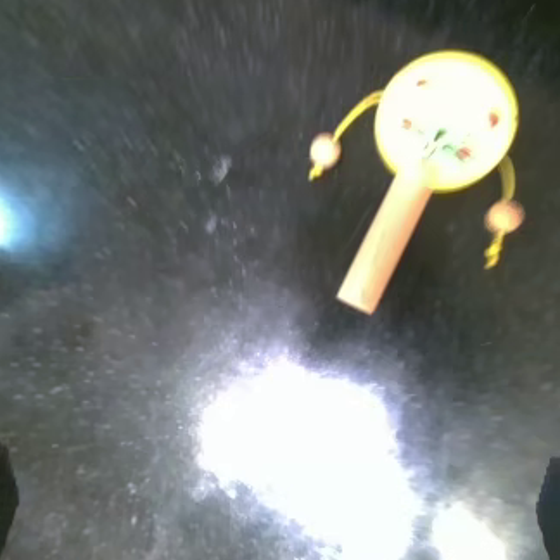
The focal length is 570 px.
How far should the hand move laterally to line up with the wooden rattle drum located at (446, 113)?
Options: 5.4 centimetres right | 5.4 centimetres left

5.4 centimetres right

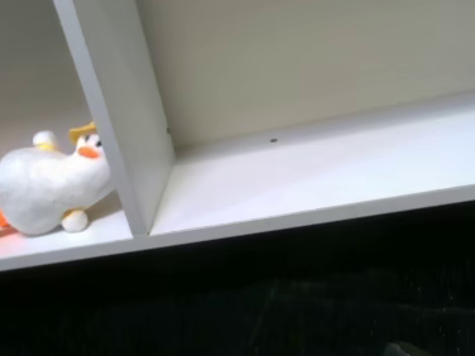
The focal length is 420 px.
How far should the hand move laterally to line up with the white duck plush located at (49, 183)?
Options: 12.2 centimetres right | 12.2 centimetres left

12.2 centimetres left

